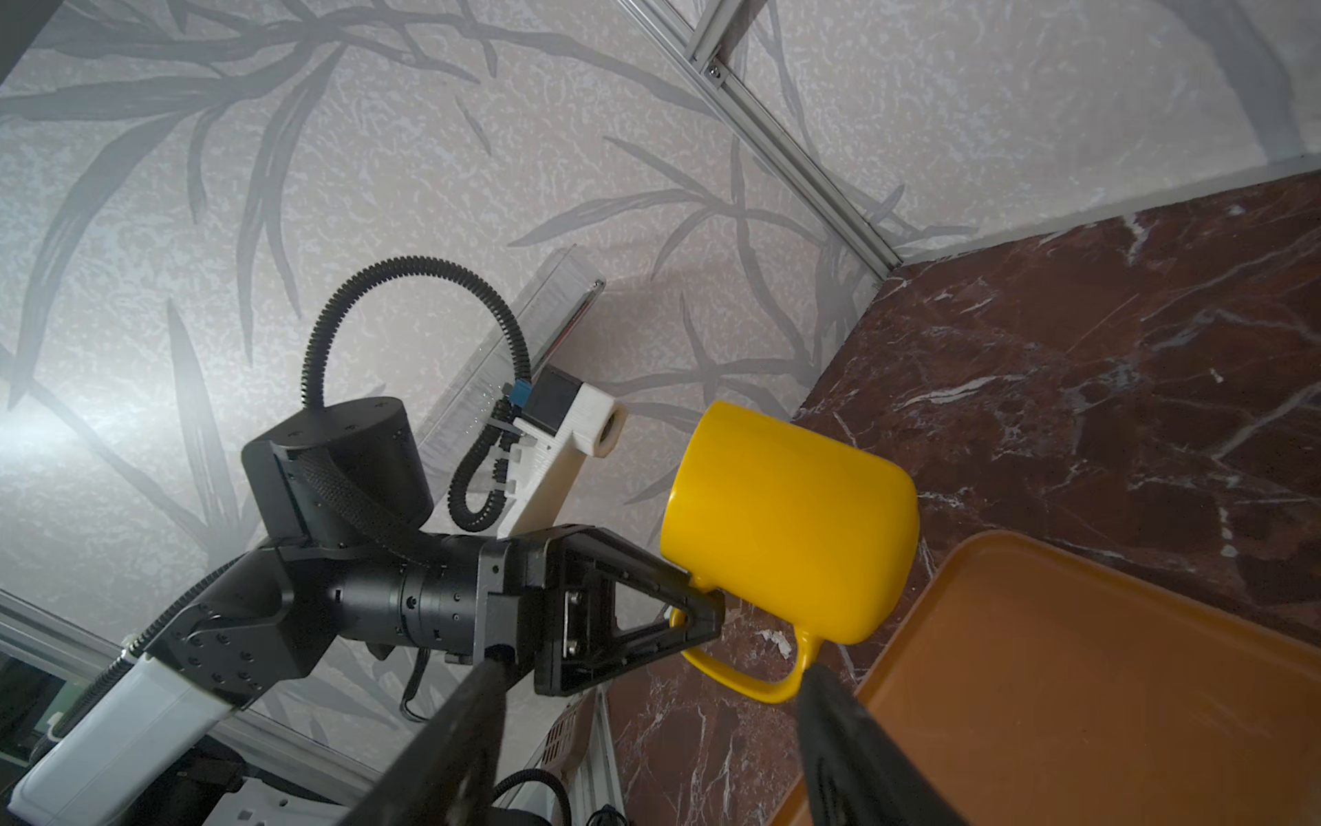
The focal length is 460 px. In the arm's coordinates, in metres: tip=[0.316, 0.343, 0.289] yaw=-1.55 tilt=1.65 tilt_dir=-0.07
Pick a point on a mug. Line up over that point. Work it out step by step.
Mug: pixel (786, 515)
Going straight down, the gripper lands: below the image
Error right in the image ≈ 0.024 m
Error up in the image ≈ 0.092 m
Image right, in the arm's axes = (cos(yaw), sin(yaw)) = (cos(-1.55), sin(-1.55)) = (0.021, -1.000)
Image up, in the arm's axes = (-sin(yaw), cos(yaw)) = (1.000, 0.021)
Move = error right × image right + error up × image up = 0.024 × (0.021, -1.000) + 0.092 × (1.000, 0.021) = (0.093, -0.022) m
Goal = tip + move = (0.316, 0.343) + (0.093, -0.022) = (0.409, 0.321) m
Length of the move = √(0.093² + (-0.022)²) = 0.096 m
Lined up before the move (within 0.02 m)? 0.096 ≥ 0.02, so no
